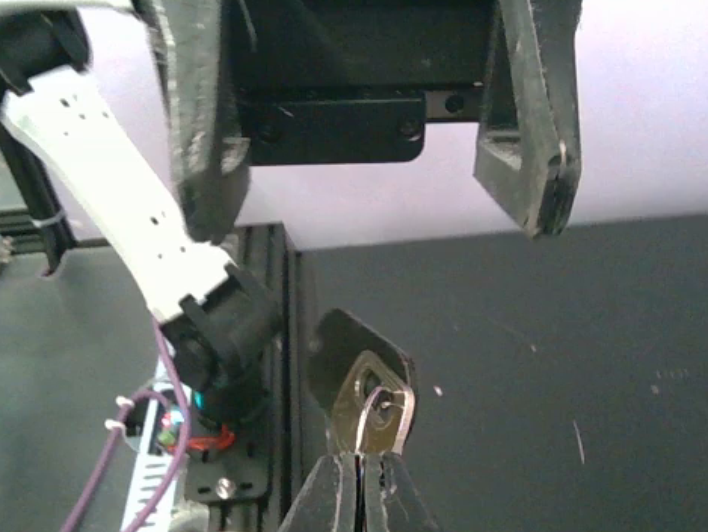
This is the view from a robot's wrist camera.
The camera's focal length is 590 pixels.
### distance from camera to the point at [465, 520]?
459 millimeters.

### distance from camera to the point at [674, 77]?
723 millimeters.

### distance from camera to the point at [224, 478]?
484 millimeters.

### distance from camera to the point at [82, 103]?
422 millimeters.

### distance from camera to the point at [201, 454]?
502 millimeters.

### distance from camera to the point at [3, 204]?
800 millimeters.

